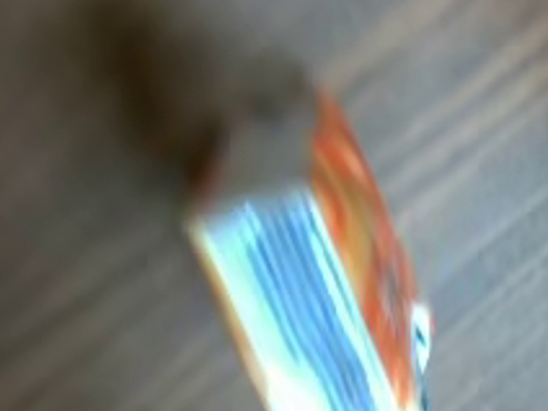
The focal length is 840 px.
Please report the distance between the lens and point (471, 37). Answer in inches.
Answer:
I'd say 7.8 in.
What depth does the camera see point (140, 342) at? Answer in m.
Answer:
Close to 0.214 m.
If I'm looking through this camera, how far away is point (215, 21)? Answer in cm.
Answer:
Estimated at 18.7 cm.
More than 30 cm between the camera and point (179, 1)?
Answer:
No.
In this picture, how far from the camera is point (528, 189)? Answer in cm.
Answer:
Looks like 21.9 cm.
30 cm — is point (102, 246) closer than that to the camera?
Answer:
Yes.
